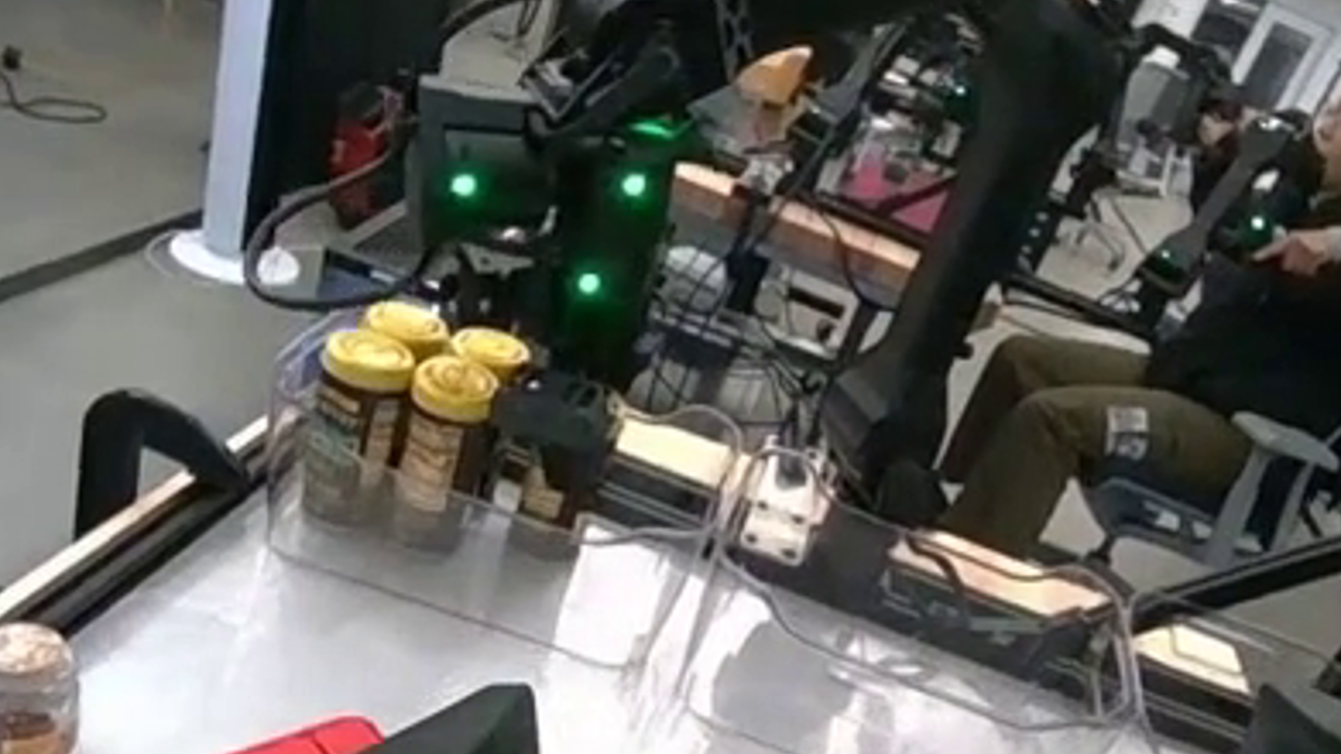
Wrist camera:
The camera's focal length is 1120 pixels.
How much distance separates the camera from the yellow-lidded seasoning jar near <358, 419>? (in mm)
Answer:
about 621 millimeters
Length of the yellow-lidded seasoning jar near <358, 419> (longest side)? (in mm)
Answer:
about 112 millimeters
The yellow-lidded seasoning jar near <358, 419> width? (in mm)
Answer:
about 50 millimeters
